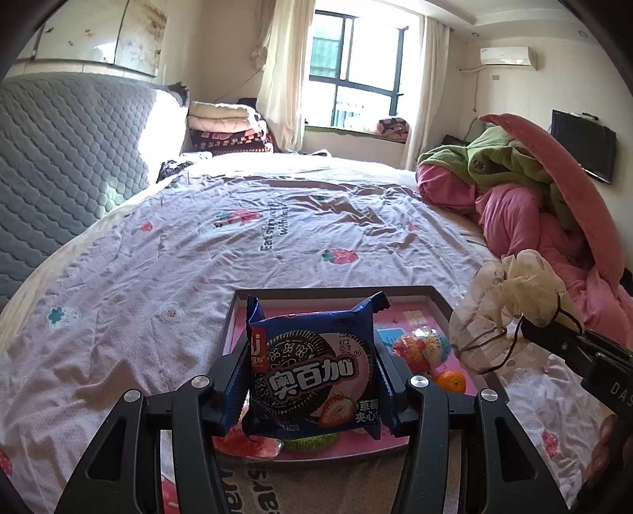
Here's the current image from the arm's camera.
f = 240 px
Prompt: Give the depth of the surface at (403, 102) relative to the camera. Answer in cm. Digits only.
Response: 266

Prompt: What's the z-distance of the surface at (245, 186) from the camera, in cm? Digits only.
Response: 78

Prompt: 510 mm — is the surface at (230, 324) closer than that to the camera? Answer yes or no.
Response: Yes

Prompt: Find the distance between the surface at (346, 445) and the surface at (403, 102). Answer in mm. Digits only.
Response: 3767

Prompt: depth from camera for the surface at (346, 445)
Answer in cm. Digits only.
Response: 18

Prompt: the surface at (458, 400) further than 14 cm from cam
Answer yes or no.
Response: No

